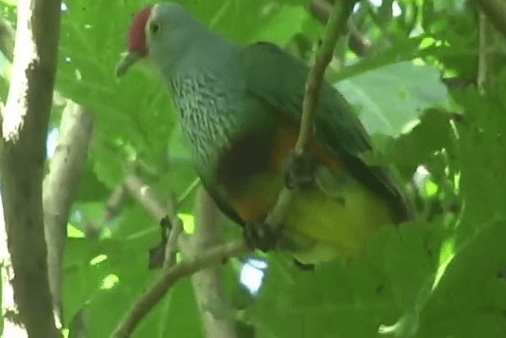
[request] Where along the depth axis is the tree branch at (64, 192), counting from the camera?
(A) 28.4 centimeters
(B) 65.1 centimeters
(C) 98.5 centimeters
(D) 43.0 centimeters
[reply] (C) 98.5 centimeters
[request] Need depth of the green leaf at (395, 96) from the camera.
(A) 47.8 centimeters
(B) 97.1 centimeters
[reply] (B) 97.1 centimeters
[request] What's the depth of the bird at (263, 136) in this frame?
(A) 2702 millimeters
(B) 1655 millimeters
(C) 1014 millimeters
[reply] (C) 1014 millimeters
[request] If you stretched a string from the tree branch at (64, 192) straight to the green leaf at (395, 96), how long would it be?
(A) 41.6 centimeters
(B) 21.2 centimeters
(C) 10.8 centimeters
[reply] (B) 21.2 centimeters
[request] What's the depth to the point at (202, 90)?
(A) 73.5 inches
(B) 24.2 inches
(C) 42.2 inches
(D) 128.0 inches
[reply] (C) 42.2 inches
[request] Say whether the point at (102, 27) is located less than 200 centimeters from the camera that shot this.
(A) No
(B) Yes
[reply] (B) Yes
